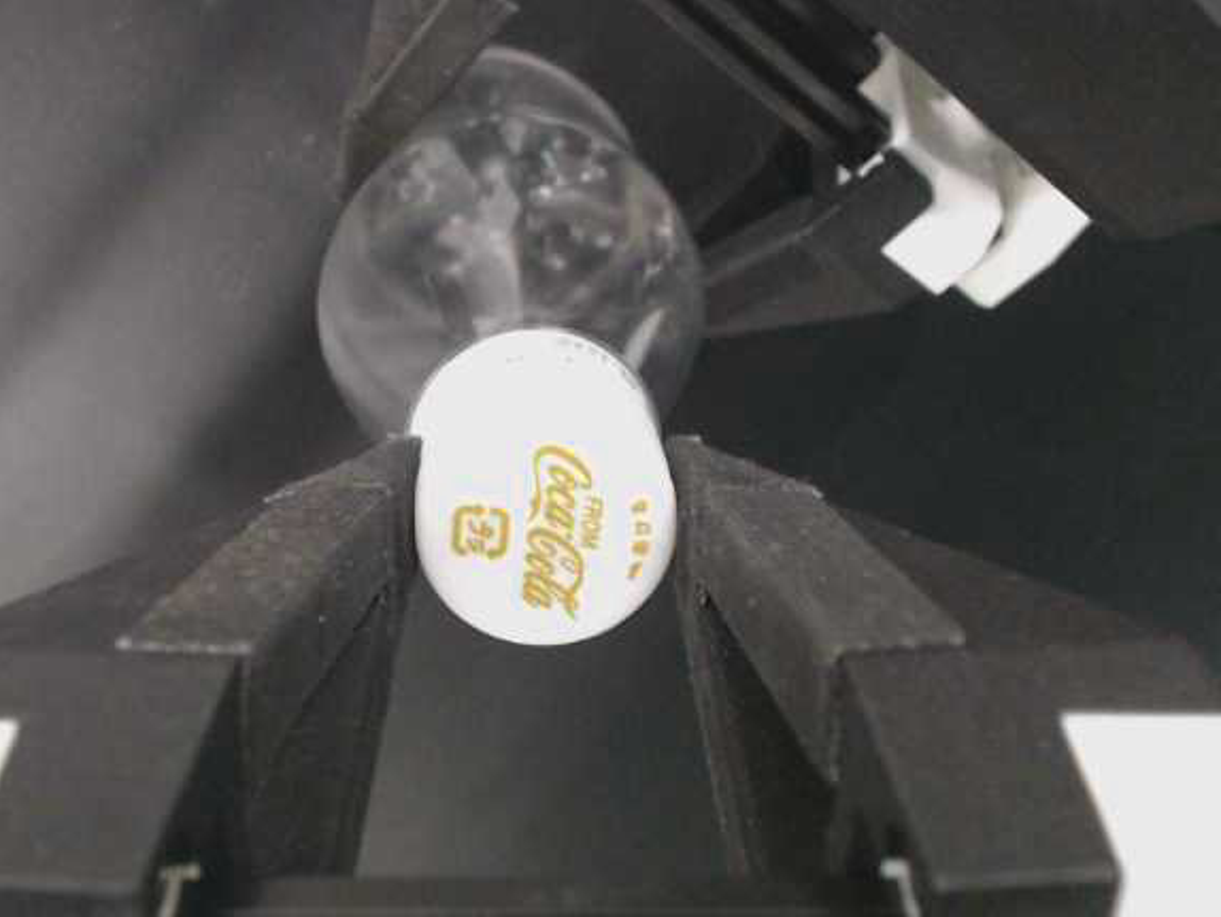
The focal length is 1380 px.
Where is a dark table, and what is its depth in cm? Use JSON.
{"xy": [54, 215], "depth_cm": 34.2}
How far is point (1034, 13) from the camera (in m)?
0.140
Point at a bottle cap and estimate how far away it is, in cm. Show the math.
Pixel: (545, 486)
Edges: (538, 328), (550, 644)
Span in the image = √((550 - 538)² + (644 - 328)²) = 316 px
Physical span ≈ 3.8 cm
Distance from the camera = focal length × physical span / span in the image = 1380 × 3.8 / 316 = 16.6 cm
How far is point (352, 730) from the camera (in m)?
0.128
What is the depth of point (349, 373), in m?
0.228
